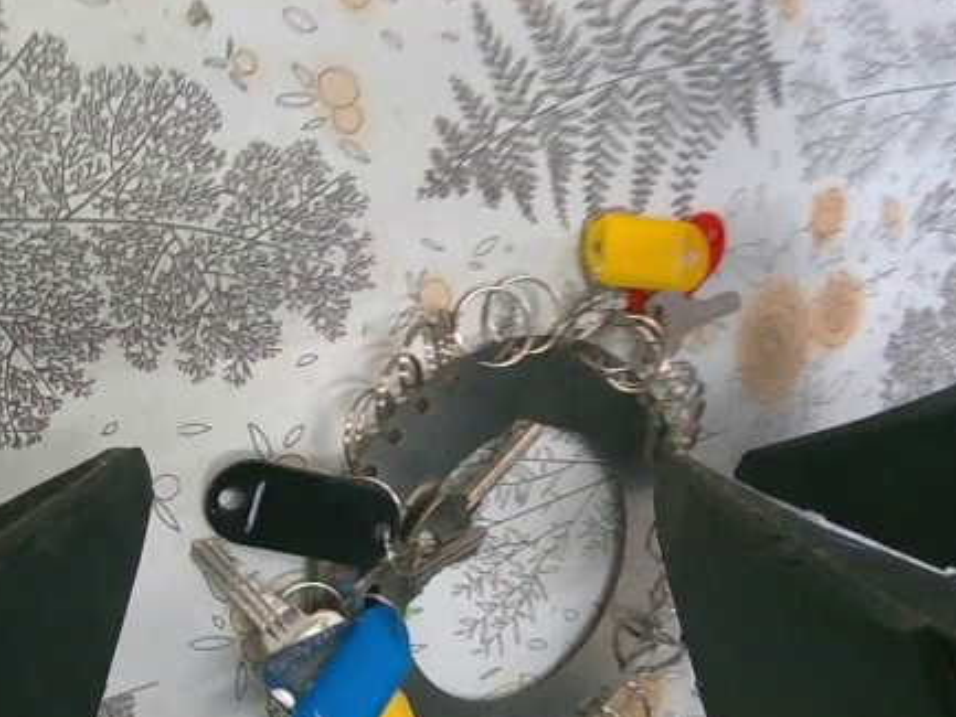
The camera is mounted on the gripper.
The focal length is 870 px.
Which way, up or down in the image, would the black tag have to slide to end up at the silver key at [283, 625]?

down

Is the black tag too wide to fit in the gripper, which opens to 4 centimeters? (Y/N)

N

